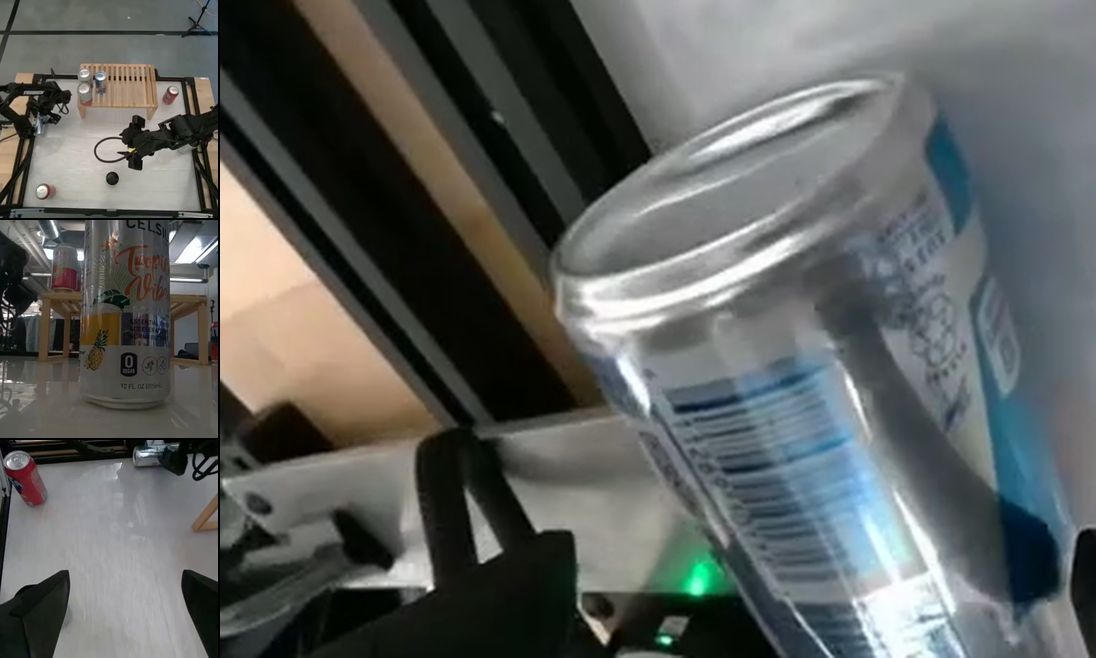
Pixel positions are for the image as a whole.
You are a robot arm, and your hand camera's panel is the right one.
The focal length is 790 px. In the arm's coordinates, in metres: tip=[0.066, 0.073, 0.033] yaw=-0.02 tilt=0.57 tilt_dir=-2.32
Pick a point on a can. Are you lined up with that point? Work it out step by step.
Can: pixel (815, 564)
Going straight down, the gripper lands at: (903, 365)
Gap right in the picture ≈ 0.001 m
Gap up in the picture ≈ 0.008 m, after correcting for the viewing angle (in raw pixels, the point is below the landing spot)
Picture right, in the arm's axes = (cos(yaw), sin(yaw)) = (cos(-0.02), sin(-0.02)) = (1.000, -0.020)
Picture up, in the arm's axes = (-sin(yaw), cos(yaw)) = (0.020, 1.000)
Move = gap right · picture right + gap up · picture up = 0.001 · (1.000, -0.020) + 0.008 · (0.020, 1.000) = (0.001, 0.008) m
Target = tip + move = (0.066, 0.073) + (0.001, 0.008) = (0.067, 0.081) m
Distance to move = √(0.001² + 0.008²) = 0.008 m
Lined up (within 0.02 m)? 0.008 < 0.02, so yes
